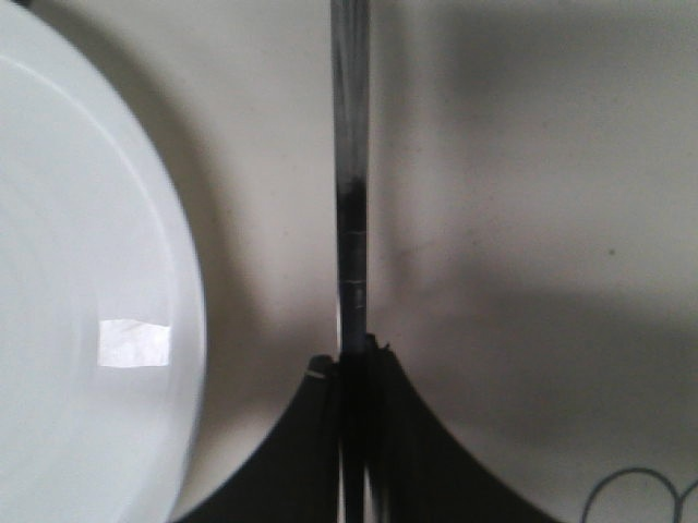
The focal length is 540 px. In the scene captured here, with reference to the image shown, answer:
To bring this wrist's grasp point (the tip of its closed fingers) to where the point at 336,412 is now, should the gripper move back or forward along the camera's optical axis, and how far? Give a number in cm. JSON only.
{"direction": "back", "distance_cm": 2.6}

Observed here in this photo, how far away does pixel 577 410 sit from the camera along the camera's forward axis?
0.144 m

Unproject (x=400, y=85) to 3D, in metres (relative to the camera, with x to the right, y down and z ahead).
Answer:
(0.015, -0.044, 0.144)

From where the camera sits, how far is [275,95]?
0.479 ft

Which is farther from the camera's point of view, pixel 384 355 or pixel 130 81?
pixel 130 81

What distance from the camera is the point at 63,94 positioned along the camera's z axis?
13.9 centimetres

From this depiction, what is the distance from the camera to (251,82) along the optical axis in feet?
0.480

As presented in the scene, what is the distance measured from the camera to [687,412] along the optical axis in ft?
0.470

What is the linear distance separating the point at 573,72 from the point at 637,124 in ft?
0.071

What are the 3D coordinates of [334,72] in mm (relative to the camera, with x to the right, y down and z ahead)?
(-3, -40, 122)

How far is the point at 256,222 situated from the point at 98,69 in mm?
60

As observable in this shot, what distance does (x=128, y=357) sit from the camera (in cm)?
14.5

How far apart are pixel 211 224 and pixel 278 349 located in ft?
0.128

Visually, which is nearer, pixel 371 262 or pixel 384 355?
pixel 384 355

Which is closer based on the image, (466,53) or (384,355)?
(384,355)

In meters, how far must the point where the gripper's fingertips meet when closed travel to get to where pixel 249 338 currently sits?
0.044

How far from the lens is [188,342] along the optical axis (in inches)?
5.41

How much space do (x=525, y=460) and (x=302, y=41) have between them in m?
0.128

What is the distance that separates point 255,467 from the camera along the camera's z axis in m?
0.073

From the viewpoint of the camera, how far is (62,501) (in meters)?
0.147

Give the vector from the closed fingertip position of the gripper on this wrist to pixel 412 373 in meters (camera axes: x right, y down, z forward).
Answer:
(0.015, 0.002, 0.030)

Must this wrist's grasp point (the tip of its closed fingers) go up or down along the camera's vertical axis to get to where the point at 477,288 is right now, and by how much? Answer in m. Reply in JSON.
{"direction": "up", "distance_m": 0.021}

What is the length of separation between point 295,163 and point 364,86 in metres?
0.035

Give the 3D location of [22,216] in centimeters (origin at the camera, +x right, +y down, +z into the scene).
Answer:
(-8.8, -0.9, 14.8)

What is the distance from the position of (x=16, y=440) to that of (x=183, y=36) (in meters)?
0.120
